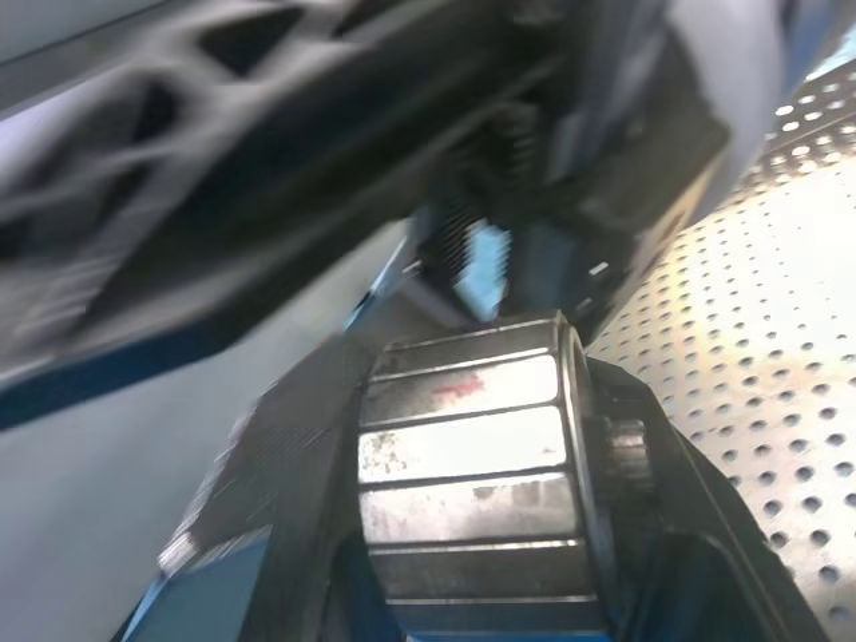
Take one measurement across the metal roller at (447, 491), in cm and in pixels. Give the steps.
True size ≈ 2.7 cm
Opposite edges: (360, 504), (575, 474)
Apparent size = √((575 - 360)² + (504 - 474)²) = 217 px
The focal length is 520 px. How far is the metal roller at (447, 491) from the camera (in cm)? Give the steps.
Distance = focal length × true size / apparent size = 520 × 2.7 / 217 = 6.5 cm
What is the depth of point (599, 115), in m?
0.080
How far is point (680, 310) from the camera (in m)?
0.339
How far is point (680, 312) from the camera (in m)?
0.337
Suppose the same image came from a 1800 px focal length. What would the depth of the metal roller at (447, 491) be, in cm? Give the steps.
Distance = focal length × true size / apparent size = 1800 × 2.7 / 217 = 22.4 cm
